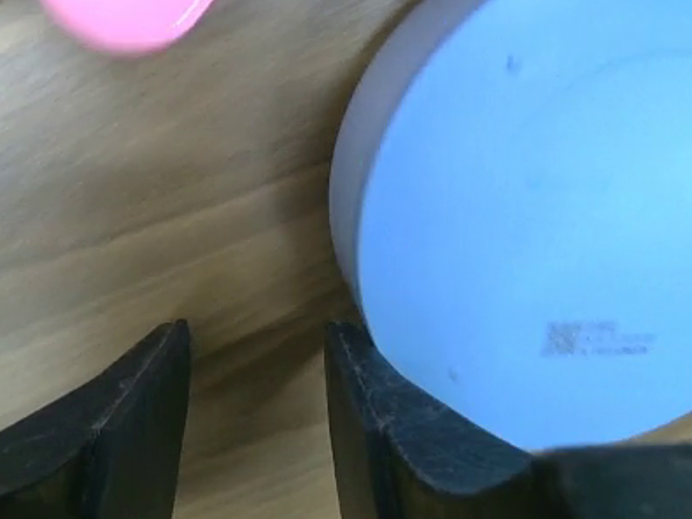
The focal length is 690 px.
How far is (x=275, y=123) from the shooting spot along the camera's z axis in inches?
5.55

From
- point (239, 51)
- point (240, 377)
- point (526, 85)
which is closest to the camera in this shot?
point (526, 85)

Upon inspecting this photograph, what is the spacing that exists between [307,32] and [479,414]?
0.08m

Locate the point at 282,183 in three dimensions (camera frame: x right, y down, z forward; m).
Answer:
(-0.014, -0.016, 0.145)

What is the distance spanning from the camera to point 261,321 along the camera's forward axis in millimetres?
153

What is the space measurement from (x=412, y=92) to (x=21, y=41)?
2.94 inches

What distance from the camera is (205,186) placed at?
0.14m

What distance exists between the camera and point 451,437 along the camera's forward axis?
8.5 cm

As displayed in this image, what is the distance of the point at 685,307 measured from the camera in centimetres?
13.8

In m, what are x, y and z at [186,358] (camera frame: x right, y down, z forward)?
(-0.034, 0.021, 0.142)

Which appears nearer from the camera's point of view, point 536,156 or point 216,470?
point 536,156

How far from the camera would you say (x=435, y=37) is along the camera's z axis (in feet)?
0.37

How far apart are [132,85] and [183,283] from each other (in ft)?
0.14

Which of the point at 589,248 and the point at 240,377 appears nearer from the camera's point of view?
the point at 589,248

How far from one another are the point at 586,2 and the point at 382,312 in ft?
0.20

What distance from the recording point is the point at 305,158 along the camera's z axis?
0.475ft

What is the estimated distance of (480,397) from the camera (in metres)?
0.14

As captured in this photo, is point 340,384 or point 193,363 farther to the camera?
point 193,363

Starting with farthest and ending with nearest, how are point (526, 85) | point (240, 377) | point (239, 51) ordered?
point (240, 377)
point (239, 51)
point (526, 85)

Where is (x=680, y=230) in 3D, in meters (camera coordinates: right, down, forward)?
(0.061, -0.005, 0.131)

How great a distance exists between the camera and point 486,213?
121 mm

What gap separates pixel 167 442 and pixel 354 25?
0.09m

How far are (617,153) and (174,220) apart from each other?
0.280ft
